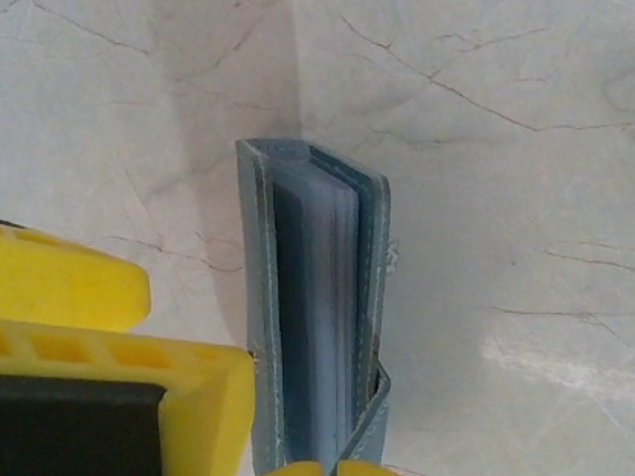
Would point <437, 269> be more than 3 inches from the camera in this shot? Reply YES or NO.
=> YES.
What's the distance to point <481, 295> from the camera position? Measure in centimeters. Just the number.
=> 16.8
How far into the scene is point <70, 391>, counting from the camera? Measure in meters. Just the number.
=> 0.072
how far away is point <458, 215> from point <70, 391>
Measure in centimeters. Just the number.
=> 11.9
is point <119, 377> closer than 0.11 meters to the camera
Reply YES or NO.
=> YES.
